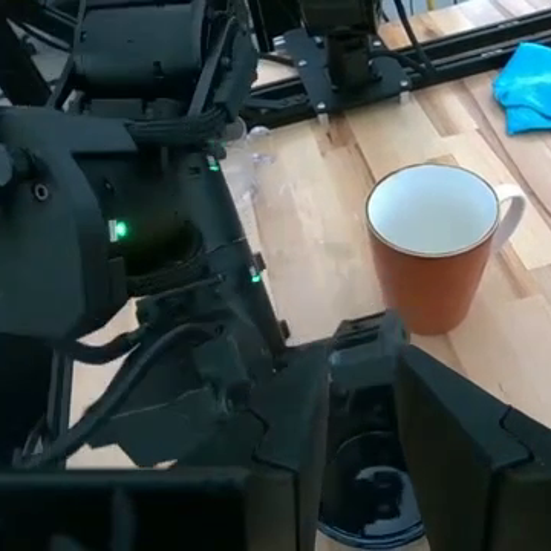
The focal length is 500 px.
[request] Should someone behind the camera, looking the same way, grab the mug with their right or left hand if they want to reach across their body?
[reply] left
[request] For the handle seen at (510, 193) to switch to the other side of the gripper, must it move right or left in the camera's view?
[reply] left
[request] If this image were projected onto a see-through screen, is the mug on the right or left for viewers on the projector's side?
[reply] right
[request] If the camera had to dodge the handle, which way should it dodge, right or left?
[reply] left
